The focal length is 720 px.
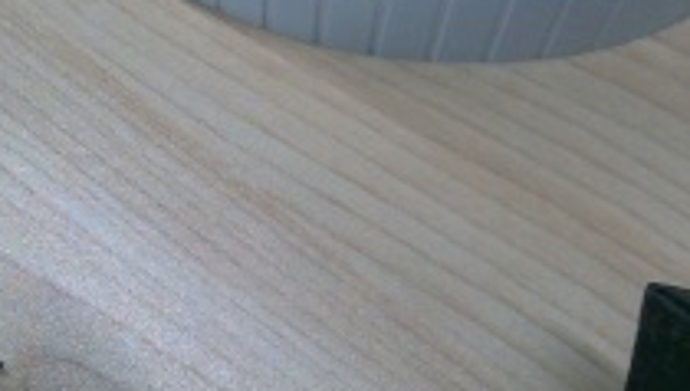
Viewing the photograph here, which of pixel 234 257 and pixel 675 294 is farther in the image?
pixel 234 257

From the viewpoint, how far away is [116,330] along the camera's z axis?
0.10m

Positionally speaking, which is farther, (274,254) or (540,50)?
(540,50)

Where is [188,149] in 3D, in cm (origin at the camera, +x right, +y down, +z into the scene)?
(-2.6, -0.8, 11.9)

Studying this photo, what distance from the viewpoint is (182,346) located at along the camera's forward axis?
0.10 m

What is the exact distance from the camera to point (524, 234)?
0.12 meters

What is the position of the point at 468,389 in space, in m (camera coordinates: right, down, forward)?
(0.017, 0.027, 0.101)

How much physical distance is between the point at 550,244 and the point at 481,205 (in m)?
0.01

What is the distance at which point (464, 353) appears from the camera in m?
0.10

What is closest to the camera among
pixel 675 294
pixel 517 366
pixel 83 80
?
pixel 675 294

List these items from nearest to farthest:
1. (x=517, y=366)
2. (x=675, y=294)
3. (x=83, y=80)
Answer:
(x=675, y=294), (x=517, y=366), (x=83, y=80)

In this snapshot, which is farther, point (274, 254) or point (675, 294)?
point (274, 254)

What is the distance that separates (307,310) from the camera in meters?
0.10

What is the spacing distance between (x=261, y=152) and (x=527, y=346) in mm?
51

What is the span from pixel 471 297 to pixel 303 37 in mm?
57

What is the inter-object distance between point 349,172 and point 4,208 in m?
0.06

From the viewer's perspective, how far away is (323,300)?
0.348 ft

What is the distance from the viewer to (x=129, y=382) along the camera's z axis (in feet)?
0.31

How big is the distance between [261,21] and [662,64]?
73 mm

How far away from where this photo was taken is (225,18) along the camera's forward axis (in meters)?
0.14

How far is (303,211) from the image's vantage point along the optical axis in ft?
0.38

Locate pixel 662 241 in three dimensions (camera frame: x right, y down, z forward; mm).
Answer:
(49, 8, 119)

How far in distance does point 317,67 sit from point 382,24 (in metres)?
0.01
